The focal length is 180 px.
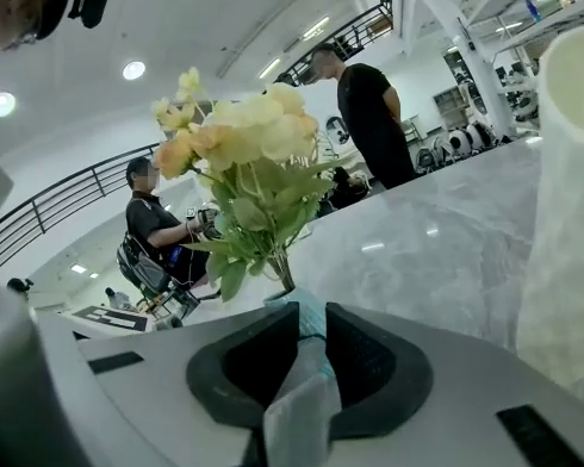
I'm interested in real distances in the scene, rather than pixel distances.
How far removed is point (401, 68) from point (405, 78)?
30.5cm

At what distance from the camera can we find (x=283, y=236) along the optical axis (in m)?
0.146

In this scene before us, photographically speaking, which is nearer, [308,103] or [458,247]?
[458,247]

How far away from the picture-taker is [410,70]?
3130 millimetres

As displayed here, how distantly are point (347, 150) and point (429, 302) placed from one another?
3390 mm

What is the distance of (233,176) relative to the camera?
13.9 cm

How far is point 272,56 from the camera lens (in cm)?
547.8

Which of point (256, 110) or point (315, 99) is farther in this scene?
point (315, 99)

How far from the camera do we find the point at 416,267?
0.231 m

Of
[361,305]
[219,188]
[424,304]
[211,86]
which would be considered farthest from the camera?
[211,86]

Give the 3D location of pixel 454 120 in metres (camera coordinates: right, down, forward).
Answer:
(4.474, -3.073, 3.255)

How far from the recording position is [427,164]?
193.4cm

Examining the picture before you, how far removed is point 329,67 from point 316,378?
1596mm

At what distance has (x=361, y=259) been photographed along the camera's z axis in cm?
33.5

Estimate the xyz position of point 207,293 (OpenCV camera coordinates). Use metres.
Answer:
(-0.271, 0.195, 0.551)

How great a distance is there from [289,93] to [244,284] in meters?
0.542

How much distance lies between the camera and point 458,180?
0.320 meters

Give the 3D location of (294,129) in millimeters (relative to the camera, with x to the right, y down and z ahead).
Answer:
(1, -76, 118)

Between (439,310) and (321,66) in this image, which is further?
(321,66)

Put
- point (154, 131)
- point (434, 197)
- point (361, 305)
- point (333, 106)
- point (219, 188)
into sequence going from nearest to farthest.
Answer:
point (219, 188), point (361, 305), point (434, 197), point (333, 106), point (154, 131)

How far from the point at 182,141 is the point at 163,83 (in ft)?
23.169

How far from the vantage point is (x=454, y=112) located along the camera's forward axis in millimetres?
3151

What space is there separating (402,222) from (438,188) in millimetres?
147
